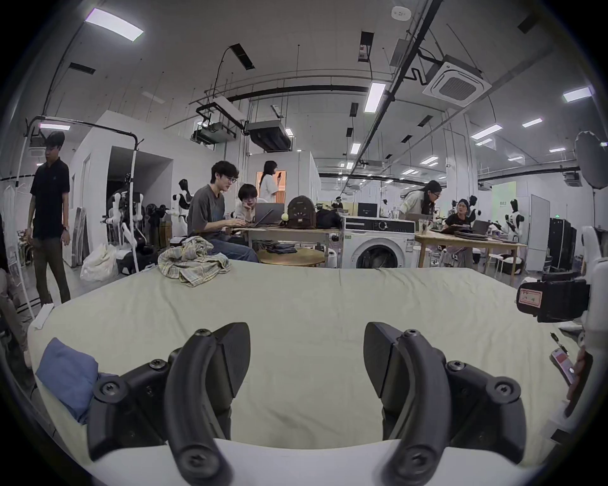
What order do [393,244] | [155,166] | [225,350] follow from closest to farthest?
1. [225,350]
2. [393,244]
3. [155,166]

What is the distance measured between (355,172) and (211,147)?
607.2cm

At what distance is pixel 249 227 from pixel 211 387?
4.930ft

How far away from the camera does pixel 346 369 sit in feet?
0.941

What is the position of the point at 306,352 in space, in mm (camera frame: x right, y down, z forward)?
(4, 231, 339)

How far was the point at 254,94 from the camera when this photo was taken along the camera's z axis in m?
3.111

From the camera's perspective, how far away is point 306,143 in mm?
7057

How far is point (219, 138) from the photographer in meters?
4.873

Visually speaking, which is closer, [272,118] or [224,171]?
[224,171]

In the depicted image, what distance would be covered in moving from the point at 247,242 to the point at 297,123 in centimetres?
653.3

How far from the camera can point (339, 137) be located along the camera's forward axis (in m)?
6.726

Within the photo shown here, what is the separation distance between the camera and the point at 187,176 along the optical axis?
4.234 metres

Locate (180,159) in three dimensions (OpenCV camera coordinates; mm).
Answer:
(-3411, -2323, 3885)

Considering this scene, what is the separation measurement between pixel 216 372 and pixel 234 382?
0.022 metres

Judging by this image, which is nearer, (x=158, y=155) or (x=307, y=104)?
(x=158, y=155)

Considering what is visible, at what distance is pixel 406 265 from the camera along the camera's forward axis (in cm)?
131.8

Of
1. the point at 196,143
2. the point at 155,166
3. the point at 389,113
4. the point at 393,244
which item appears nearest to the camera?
the point at 393,244

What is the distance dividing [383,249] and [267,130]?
4.862 metres

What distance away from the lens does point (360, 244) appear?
1332 mm

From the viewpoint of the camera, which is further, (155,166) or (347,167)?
(347,167)

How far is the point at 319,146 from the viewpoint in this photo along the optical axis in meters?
7.145

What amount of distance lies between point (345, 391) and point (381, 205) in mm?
8080

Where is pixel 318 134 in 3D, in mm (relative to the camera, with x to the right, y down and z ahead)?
(593, -4585, 6698)
